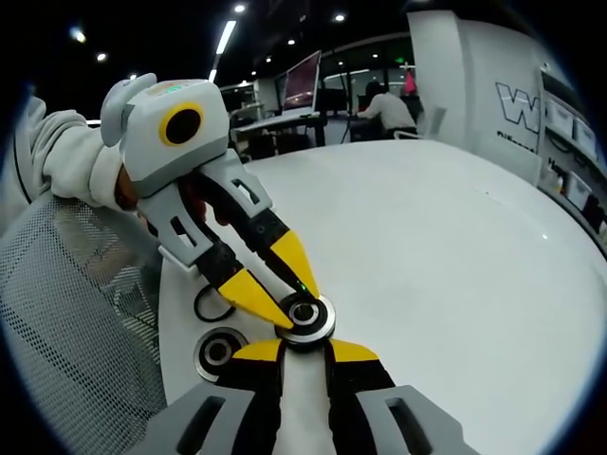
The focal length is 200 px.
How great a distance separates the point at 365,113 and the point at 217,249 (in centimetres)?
213.2

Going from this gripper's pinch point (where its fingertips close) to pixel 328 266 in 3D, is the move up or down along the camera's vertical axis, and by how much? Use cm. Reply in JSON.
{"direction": "up", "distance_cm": 3.7}

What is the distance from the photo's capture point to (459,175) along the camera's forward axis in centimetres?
38.1

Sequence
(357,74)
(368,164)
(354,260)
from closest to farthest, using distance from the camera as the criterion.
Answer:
(354,260) → (368,164) → (357,74)

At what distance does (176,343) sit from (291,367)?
3.85 inches

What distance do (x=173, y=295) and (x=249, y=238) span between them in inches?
4.61

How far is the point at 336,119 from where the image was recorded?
185.3 cm

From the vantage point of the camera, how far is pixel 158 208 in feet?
0.325

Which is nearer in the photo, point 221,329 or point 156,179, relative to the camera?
point 156,179

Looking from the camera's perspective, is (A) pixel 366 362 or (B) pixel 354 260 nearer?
(A) pixel 366 362

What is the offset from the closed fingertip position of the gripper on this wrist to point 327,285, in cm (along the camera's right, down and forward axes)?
(1.4, -2.3, 4.2)

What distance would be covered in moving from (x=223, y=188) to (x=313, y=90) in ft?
1.994

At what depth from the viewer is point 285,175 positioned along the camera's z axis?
393 millimetres

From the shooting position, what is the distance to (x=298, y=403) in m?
0.093

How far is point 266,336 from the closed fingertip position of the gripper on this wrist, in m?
0.035

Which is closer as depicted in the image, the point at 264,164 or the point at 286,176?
the point at 286,176

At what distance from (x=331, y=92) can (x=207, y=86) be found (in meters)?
2.912

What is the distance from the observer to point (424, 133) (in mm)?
1626

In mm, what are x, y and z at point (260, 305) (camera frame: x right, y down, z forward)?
(-26, 37, 108)

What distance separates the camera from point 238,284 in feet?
0.350

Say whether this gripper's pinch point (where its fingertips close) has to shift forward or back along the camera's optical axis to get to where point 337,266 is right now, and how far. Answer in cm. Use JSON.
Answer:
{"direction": "forward", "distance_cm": 5.8}

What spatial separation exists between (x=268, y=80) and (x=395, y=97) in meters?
4.034

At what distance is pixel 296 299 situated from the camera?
0.135 m

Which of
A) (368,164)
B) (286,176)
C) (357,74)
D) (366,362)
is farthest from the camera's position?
(357,74)

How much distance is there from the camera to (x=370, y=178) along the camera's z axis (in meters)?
0.353

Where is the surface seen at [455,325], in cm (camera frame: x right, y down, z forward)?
(12.0, 6.8, 11.7)

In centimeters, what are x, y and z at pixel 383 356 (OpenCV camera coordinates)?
(5.2, 7.9, 11.2)
